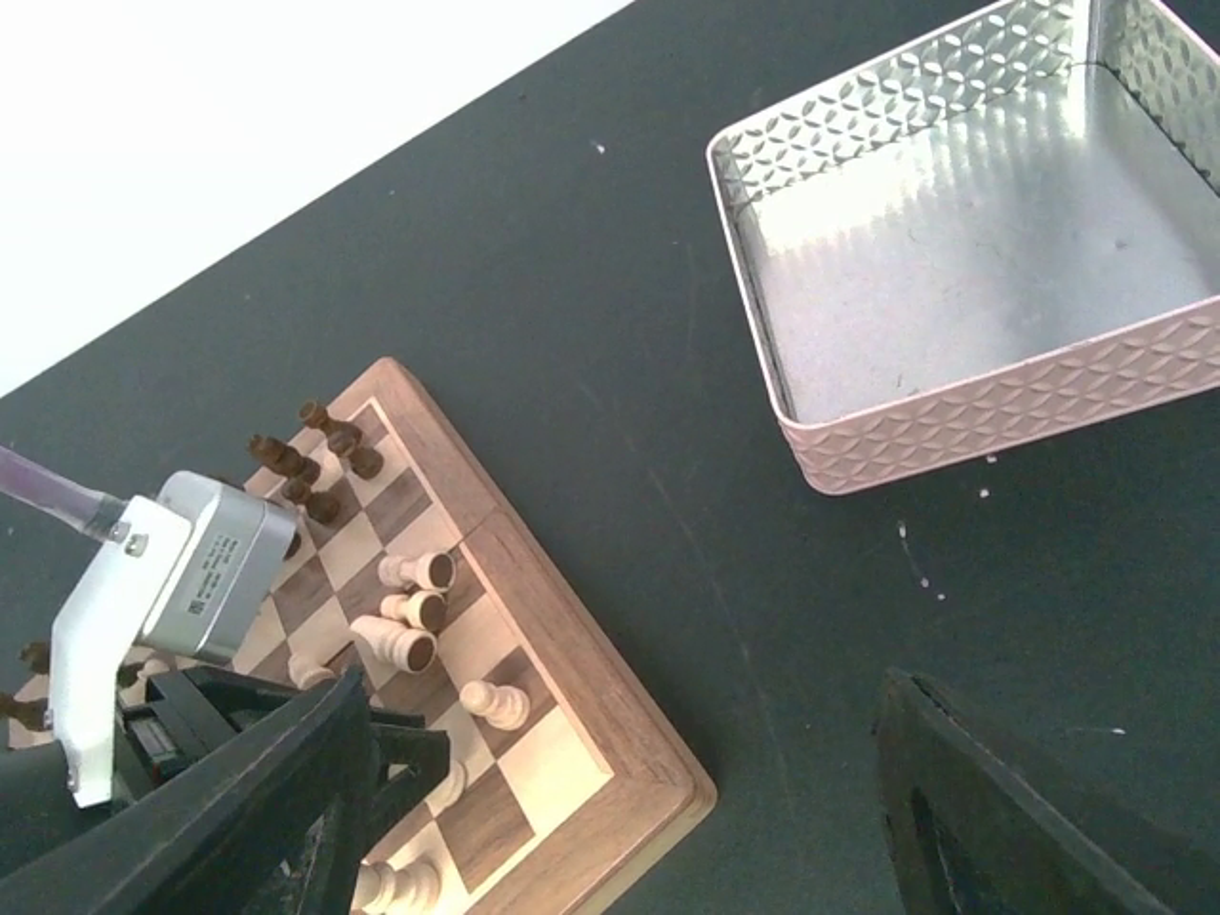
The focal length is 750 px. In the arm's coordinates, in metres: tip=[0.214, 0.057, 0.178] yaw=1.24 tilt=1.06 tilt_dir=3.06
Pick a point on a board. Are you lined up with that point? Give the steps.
Board: at (593, 658)
Where the gripper would land if lowered straight down: (848, 840)
Error right in the image ≈ -0.075 m
Error up in the image ≈ 0.059 m
Image right, in the arm's axes = (cos(yaw), sin(yaw)) = (cos(1.24), sin(1.24)) = (0.325, 0.946)
Image up, in the arm's axes = (-sin(yaw), cos(yaw)) = (-0.946, 0.325)
Move = error right · image right + error up · image up = -0.075 · (0.325, 0.946) + 0.059 · (-0.946, 0.325) = (-0.080, -0.052) m
New position = tip + move = (0.214, 0.057) + (-0.080, -0.052) = (0.134, 0.005) m
Length of the move = √((-0.080)² + (-0.052)²) = 0.095 m
Lined up (within 0.02 m)? 0.095 ≥ 0.02, so no
